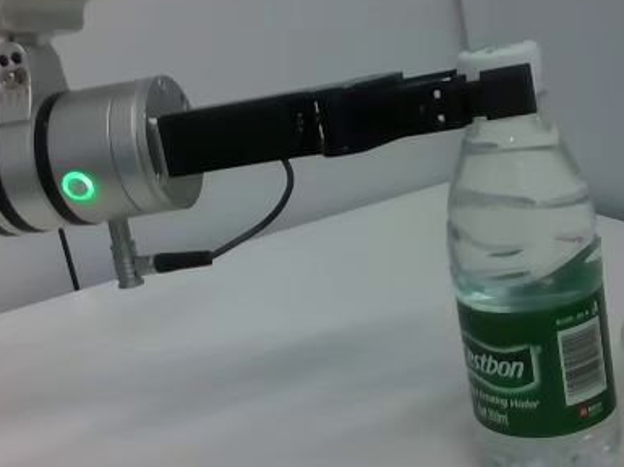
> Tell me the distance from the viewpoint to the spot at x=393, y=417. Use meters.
0.482
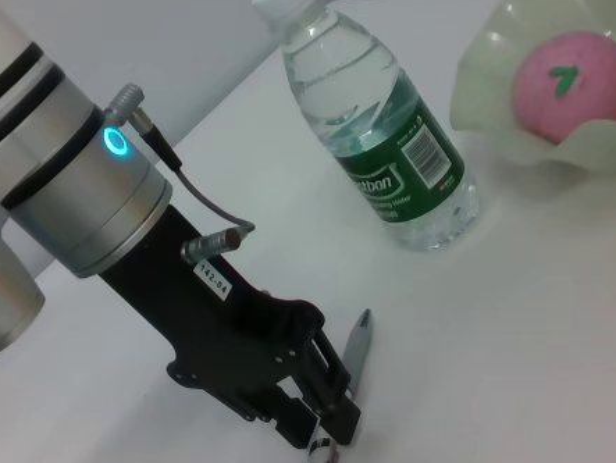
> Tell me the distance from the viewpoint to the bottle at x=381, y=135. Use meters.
0.446
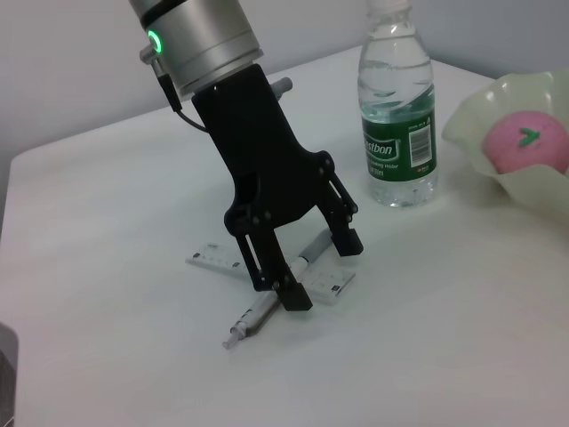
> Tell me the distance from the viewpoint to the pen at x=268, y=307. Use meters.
0.382
